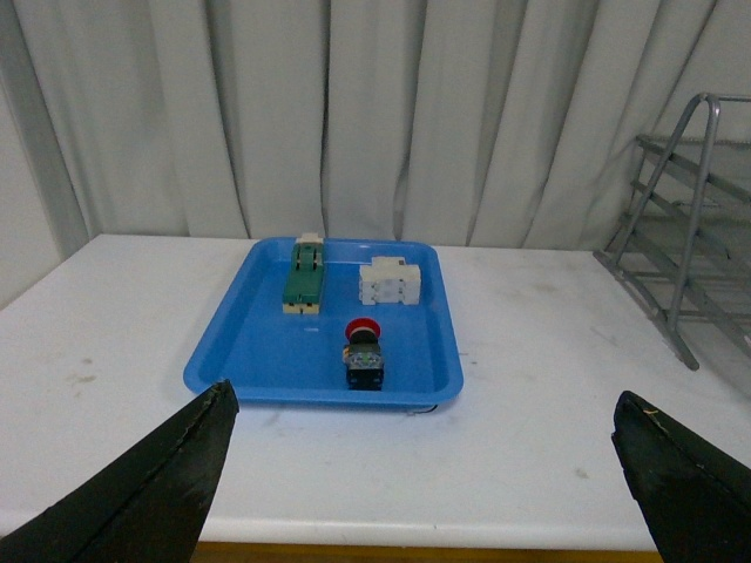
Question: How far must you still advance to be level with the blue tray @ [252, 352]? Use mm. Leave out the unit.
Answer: 327

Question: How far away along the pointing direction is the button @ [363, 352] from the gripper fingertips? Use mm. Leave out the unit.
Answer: 291

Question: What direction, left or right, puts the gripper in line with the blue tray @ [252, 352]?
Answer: left

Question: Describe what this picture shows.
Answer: A blue tray holding a green item, a white blocky item and a black item with a round red top sits on a white table in front of a pale curtain, with dark gripper fingers at the lower corners and a grey metal frame on the right.

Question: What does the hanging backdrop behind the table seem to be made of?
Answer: It seems to be made of fabric.

